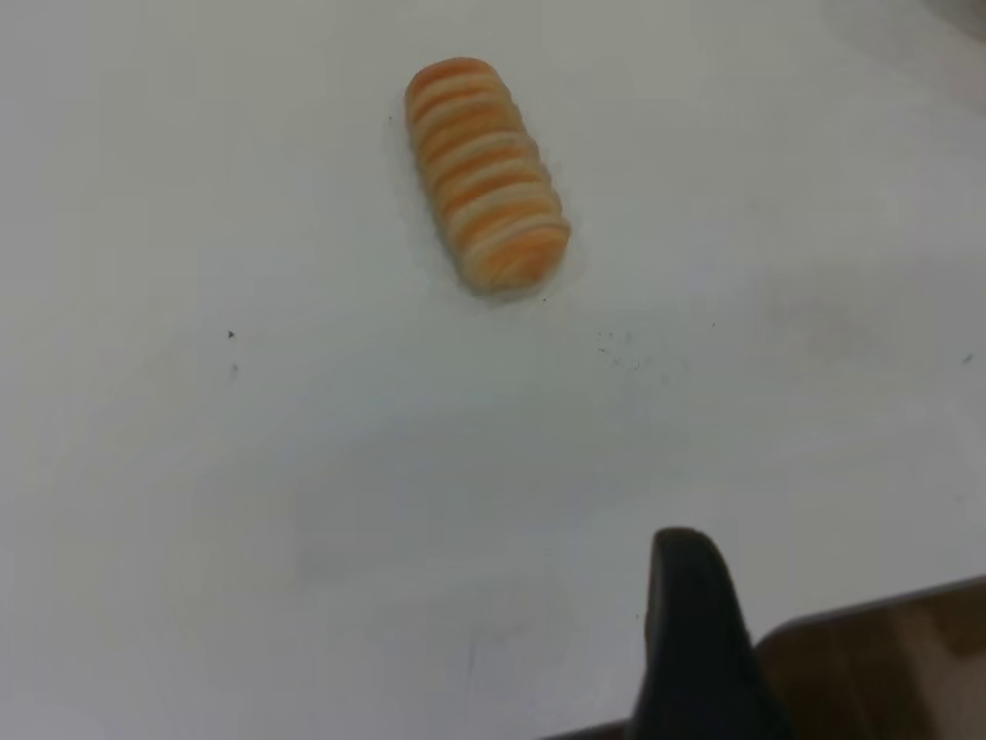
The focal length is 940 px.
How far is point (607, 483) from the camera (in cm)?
41.2
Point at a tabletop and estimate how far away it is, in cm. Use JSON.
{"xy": [308, 461], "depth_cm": 42.2}
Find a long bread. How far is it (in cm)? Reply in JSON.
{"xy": [486, 174], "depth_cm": 44.6}
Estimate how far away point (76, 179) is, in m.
0.51
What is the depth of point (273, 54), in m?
0.54
